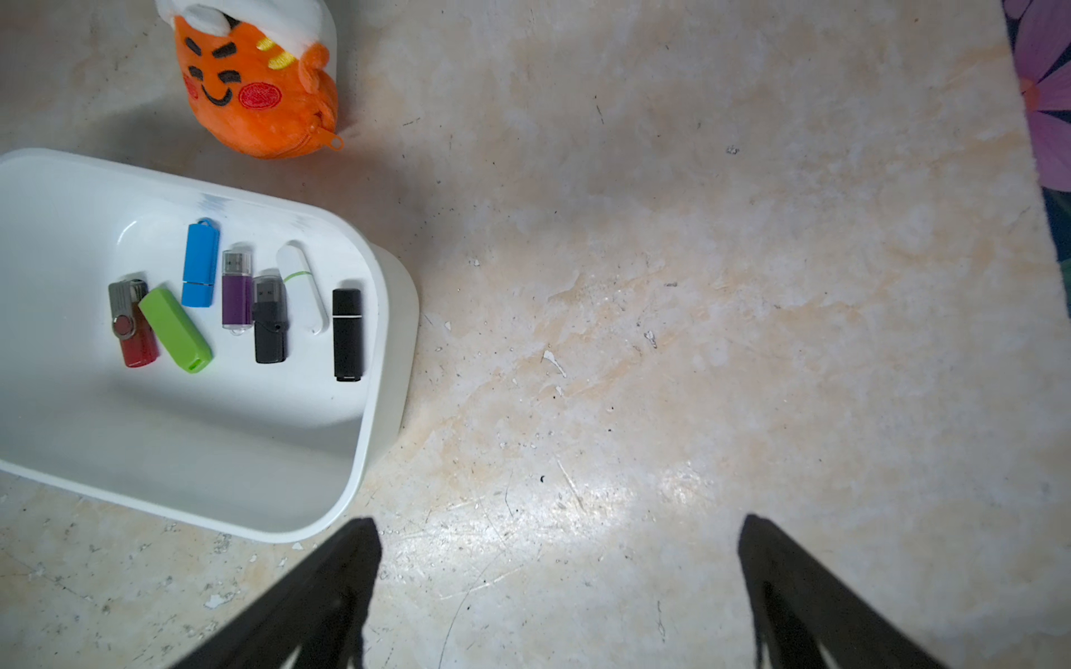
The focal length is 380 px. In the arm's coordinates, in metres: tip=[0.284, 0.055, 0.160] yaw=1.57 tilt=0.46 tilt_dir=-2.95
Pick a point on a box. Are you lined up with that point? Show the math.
Box: pixel (173, 435)
Where the gripper would land: (566, 409)
Offset right in the image ≈ -0.262 m
Offset up in the image ≈ -0.019 m
Image right, in the arm's axes = (cos(yaw), sin(yaw)) = (cos(1.57), sin(1.57)) = (0.001, 1.000)
Image up, in the arm's axes = (-sin(yaw), cos(yaw)) = (-1.000, 0.001)
Move = offset right * image right + offset up * image up = -0.262 * (0.001, 1.000) + (-0.019) * (-1.000, 0.001) = (0.019, -0.262) m
Goal = tip + move = (0.284, 0.055) + (0.019, -0.262) = (0.303, -0.207) m
Length of the move = sqrt(0.019^2 + (-0.262)^2) = 0.263 m
Lined up (within 0.02 m)? 0.263 >= 0.02, so no
